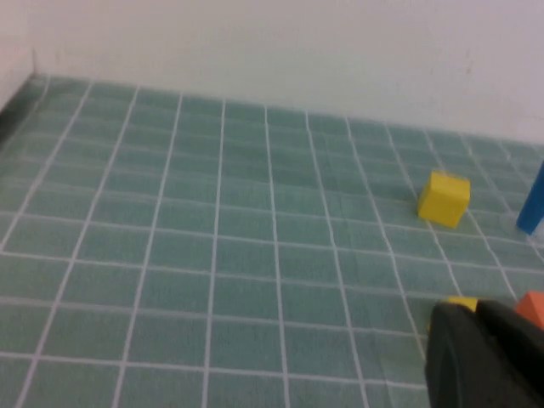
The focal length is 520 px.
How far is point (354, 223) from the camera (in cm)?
46.3
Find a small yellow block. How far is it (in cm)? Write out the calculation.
Location: (444, 199)
Edge pixels: (437, 222), (451, 175)
Size in the image = sqrt((451 - 437)**2 + (222 - 175)**2) = 49 px
Real size ~ 4.5 cm
Depth = focal length * real size / size in the image = 520 * 4.5 / 49 = 47.8 cm
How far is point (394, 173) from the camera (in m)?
0.548
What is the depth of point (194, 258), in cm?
38.9
